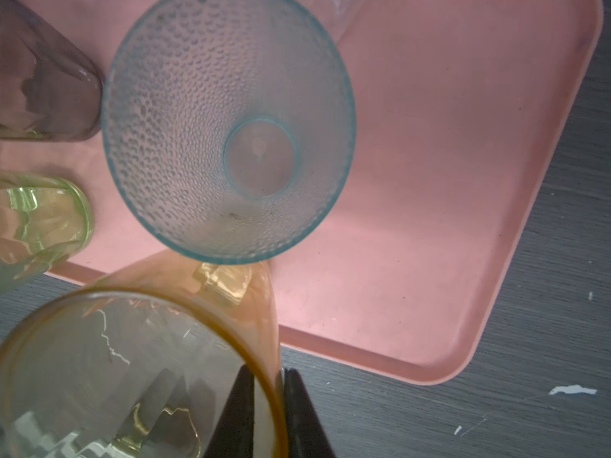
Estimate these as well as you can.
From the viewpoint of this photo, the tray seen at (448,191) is 8in away.
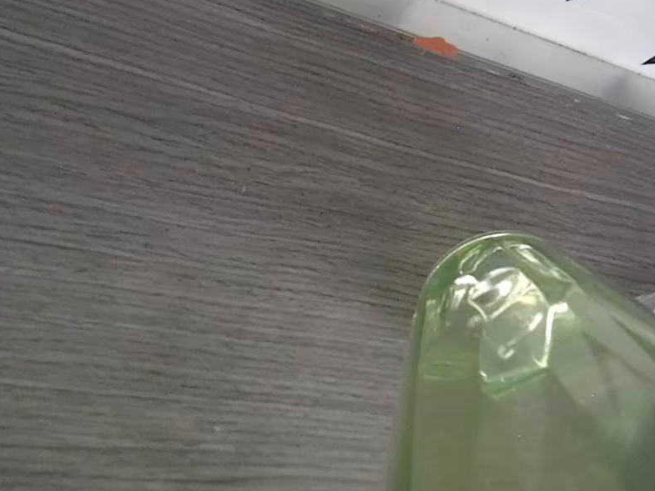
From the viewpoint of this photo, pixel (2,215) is 7in away.
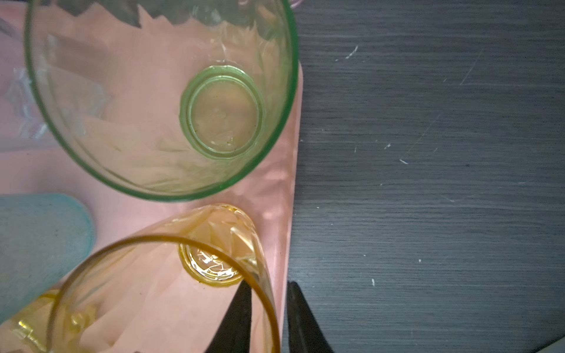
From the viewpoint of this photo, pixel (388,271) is 7in away.
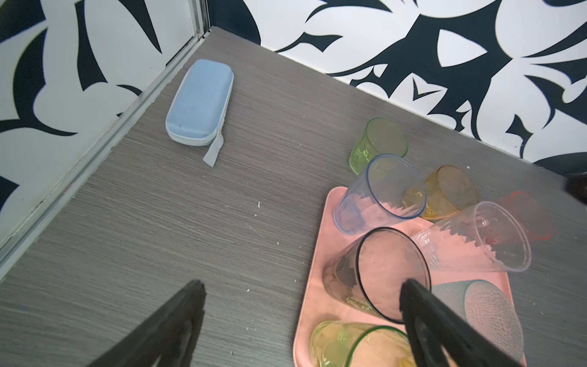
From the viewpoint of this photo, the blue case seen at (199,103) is 14in away.
